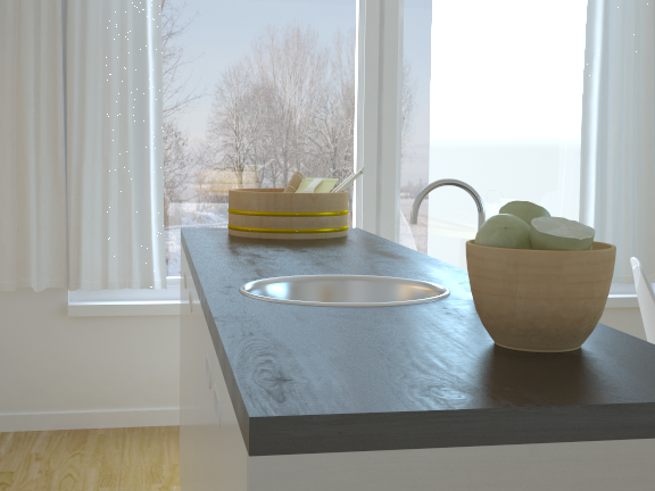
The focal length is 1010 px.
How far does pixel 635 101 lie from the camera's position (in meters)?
4.59

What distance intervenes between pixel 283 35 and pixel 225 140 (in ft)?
1.75

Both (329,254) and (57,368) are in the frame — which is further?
(57,368)

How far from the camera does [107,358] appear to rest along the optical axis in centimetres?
438

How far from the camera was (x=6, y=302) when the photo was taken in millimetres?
4289

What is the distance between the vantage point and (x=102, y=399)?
440 cm

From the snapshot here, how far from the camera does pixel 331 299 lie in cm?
210

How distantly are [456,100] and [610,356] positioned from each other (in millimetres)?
3416

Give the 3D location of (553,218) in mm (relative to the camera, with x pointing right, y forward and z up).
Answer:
(307, 1360, 36)

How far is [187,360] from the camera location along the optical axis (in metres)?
2.74

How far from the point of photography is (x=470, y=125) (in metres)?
4.66

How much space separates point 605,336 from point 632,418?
394 mm

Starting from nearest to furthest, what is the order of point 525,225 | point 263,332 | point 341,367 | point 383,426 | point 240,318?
point 383,426, point 341,367, point 525,225, point 263,332, point 240,318

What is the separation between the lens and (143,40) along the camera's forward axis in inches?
166

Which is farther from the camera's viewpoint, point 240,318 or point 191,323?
point 191,323

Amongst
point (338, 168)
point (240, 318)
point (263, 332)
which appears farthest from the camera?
point (338, 168)

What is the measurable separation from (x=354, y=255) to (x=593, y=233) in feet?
4.19

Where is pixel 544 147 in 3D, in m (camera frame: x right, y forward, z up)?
(1.03, 4.73, 0.47)

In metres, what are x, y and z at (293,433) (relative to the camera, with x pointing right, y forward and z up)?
(-0.03, 1.02, -0.19)

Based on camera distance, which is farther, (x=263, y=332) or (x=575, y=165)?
(x=575, y=165)

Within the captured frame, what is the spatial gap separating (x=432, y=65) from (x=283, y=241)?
1971mm

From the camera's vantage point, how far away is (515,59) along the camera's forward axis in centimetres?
467

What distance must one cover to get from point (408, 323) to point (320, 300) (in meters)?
0.55
